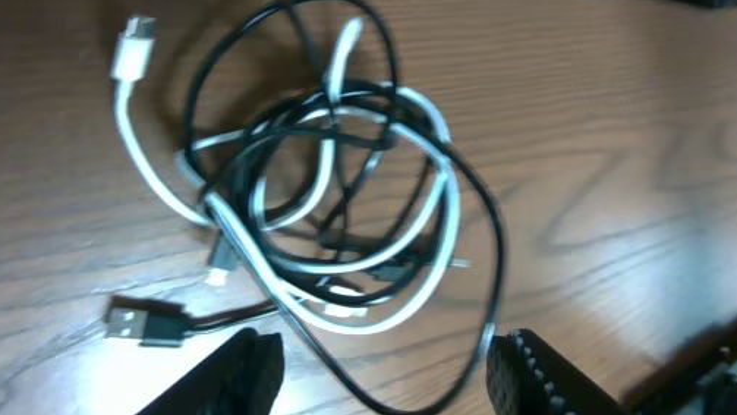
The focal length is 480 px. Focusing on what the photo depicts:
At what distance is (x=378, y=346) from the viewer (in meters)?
0.26

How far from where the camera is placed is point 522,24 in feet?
0.93

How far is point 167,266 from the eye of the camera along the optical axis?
0.20 m

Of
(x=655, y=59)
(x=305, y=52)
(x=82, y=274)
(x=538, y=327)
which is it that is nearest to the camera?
(x=82, y=274)

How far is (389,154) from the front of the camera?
0.25 meters

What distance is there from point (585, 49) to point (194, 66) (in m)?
0.26

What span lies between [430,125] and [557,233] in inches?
5.28

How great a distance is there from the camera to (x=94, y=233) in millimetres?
187

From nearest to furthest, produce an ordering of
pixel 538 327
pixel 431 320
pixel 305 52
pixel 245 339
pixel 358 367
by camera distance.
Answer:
pixel 245 339 → pixel 305 52 → pixel 358 367 → pixel 431 320 → pixel 538 327

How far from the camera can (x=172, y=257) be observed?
201mm

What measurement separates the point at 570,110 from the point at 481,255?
0.12 m

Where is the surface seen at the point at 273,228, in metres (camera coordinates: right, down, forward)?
(-0.043, 0.009, 0.219)

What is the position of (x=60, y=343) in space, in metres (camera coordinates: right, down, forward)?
(-0.116, 0.051, 0.185)

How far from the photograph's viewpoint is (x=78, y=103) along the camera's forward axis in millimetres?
180

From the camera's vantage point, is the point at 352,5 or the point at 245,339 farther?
the point at 352,5

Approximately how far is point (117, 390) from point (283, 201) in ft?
0.33

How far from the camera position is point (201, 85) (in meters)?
0.20

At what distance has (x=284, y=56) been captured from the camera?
0.22m

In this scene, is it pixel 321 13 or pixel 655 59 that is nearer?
pixel 321 13

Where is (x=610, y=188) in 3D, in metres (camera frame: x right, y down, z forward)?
(0.177, -0.014, 0.341)

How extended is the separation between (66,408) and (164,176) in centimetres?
9.5

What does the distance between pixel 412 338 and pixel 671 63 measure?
0.31 metres

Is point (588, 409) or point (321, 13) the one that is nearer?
point (588, 409)
